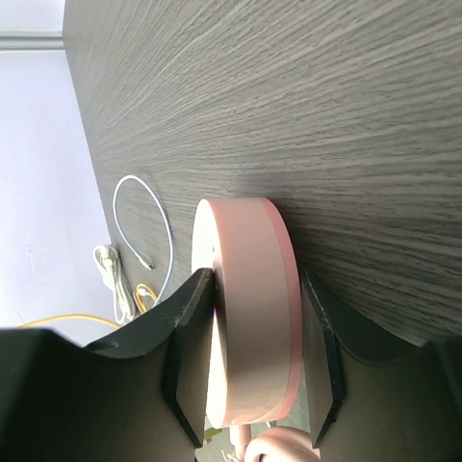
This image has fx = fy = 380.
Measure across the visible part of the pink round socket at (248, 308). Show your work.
Actual size ≈ 8.7 cm
Opposite edges: (237, 199), (261, 422)
Size in the image = √((261 - 237)² + (422 - 199)²) = 224 px
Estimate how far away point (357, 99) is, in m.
0.12
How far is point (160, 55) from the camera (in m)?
0.26
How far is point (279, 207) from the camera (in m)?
0.17
